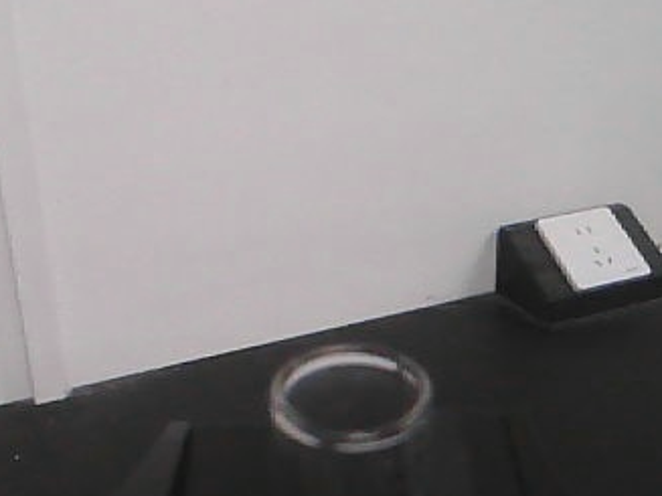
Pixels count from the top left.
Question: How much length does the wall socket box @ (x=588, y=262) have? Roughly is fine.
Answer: Roughly 16 cm.

